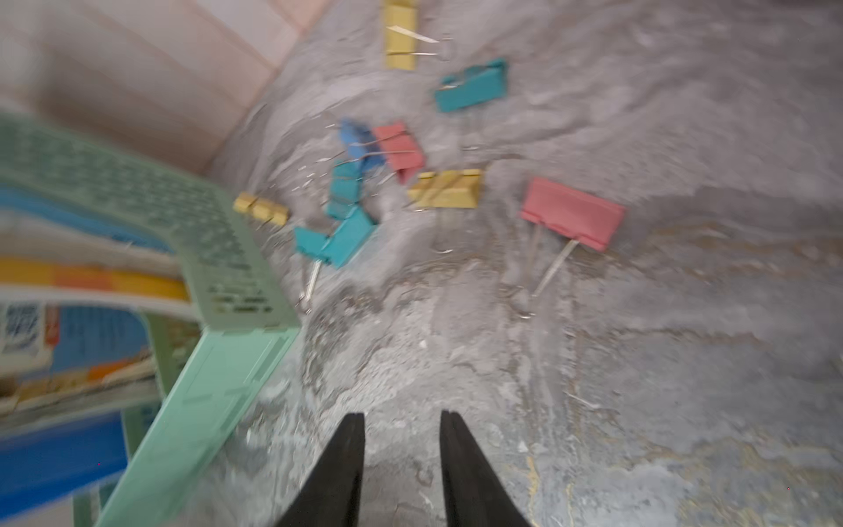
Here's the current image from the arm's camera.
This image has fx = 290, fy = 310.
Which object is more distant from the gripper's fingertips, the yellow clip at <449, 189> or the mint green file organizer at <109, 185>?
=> The mint green file organizer
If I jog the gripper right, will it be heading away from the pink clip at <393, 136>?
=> Yes
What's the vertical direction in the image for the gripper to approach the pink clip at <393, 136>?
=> Up
